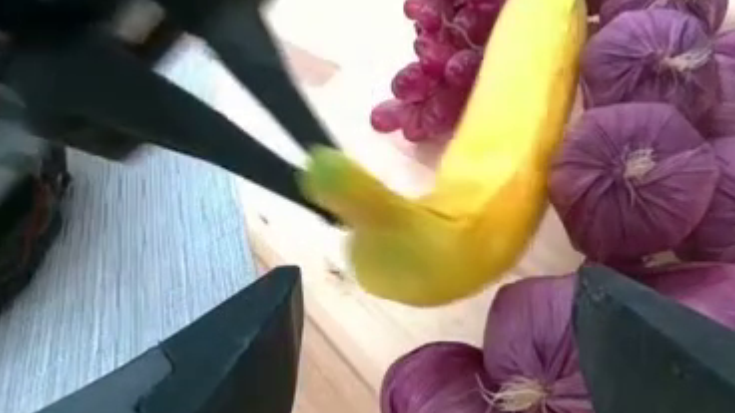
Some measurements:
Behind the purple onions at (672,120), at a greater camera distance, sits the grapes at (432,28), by fifteen centimetres.
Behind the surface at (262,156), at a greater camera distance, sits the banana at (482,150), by four centimetres.
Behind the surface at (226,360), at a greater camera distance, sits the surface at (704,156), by thirteen centimetres.
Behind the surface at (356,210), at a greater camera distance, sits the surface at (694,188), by four centimetres.
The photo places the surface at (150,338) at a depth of thirty-five centimetres.
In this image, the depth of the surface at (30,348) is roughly thirty-nine centimetres.
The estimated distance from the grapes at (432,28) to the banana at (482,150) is sixteen centimetres.
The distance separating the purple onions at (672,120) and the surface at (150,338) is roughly twenty-eight centimetres.
